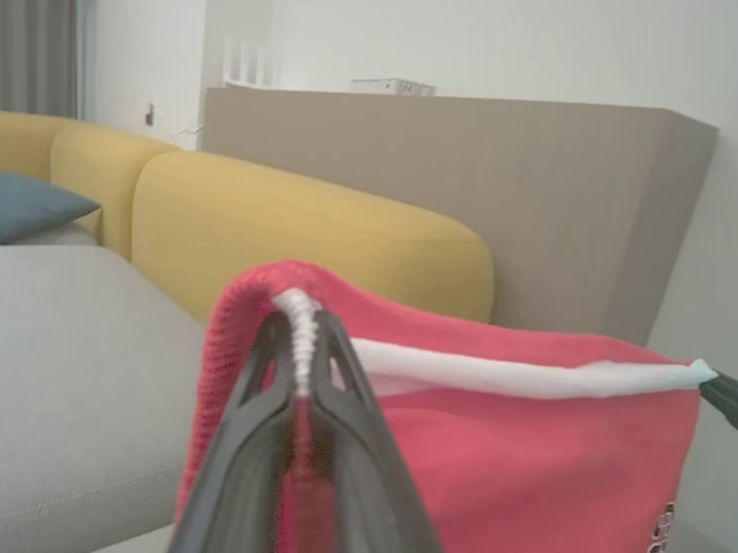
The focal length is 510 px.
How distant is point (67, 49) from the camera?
3043 mm

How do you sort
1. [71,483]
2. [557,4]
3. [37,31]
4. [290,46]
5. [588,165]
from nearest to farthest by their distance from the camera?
[71,483] < [588,165] < [557,4] < [290,46] < [37,31]

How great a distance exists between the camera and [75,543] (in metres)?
0.539

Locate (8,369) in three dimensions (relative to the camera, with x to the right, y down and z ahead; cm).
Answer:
(-56.4, 14.7, 71.7)

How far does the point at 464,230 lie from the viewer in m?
0.891

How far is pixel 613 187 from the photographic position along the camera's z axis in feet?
2.709

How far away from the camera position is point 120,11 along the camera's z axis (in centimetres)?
239.7

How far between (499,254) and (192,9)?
1.535 metres

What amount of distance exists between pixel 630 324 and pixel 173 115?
1.785 m

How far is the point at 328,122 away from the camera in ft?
4.279

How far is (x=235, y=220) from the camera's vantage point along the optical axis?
1.065 m

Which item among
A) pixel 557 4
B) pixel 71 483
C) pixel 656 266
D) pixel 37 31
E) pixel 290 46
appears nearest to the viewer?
pixel 71 483

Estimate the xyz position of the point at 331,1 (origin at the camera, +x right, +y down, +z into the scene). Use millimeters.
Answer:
(-124, -908, 1663)

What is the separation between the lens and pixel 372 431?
0.075m

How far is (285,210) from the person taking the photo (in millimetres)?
966

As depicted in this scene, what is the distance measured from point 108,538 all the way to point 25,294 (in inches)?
26.24

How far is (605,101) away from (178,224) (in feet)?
3.329

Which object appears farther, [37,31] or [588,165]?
[37,31]

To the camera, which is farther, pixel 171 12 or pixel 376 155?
pixel 171 12

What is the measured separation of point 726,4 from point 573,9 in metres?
0.279

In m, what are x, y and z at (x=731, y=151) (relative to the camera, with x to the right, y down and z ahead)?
(0.625, -0.218, 0.951)

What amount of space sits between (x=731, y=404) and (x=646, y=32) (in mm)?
992

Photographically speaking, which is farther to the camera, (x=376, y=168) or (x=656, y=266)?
(x=376, y=168)
